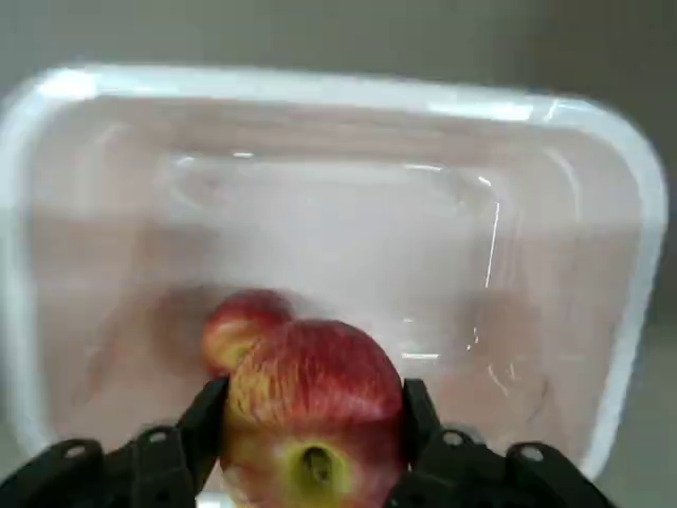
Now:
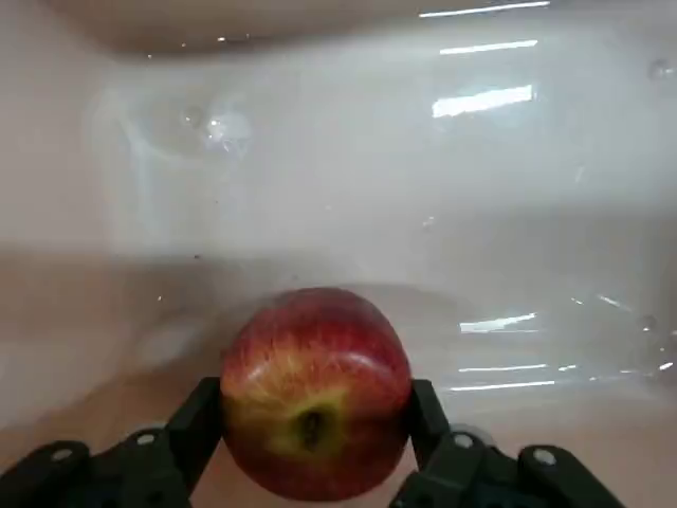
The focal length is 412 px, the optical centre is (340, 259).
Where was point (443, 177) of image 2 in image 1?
[342, 238]
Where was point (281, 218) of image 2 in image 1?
[252, 247]
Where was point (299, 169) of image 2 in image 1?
[265, 223]
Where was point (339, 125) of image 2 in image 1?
[290, 203]
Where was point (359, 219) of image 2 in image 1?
[294, 254]
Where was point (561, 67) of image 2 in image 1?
[409, 192]
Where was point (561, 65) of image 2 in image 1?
[409, 191]
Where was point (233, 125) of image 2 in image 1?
[232, 194]
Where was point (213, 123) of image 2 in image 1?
[221, 191]
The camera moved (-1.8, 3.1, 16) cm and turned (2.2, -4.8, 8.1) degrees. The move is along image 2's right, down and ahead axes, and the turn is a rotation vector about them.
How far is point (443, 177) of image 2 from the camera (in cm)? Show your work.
In image 1: (342, 238)
Lens distortion: small
With the camera's turn undone = (342, 238) rotated by (-2.2, 4.8, -8.1) degrees = (375, 251)
Shift in y = 251 − 177 = 74 px
Pixels from centre = 251 − 259 = -8 px
Depth = (focal length × move down − pixels from centre × move ahead) / shift = (412 × 3.1 − (-8) × 16) / 74 = (1277.2 − (-128)) / 74 = 1405.2 / 74 = 19.0 cm
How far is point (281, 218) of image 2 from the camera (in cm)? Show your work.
In image 1: (252, 247)
Lens distortion: small
With the camera's turn undone = (252, 247) rotated by (-2.2, 4.8, -8.1) degrees = (288, 273)
Shift in y = 273 − 218 = 55 px
Pixels from centre = 273 − 259 = 14 px
Depth = (focal length × move down − pixels from centre × move ahead) / shift = (412 × 3.1 − 14 × 16) / 55 = (1277.2 − 224) / 55 = 1053.2 / 55 = 19.1 cm
